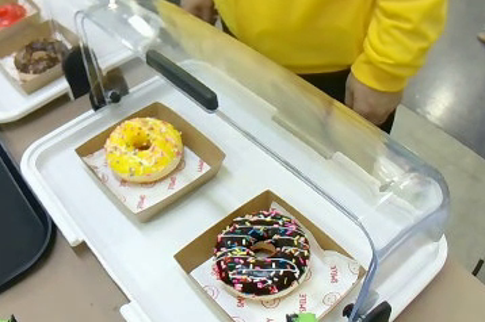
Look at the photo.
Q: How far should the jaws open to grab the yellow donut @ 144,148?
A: About 93 mm.
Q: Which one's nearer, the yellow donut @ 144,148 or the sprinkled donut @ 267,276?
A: The sprinkled donut.
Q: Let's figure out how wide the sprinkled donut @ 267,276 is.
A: About 91 mm.
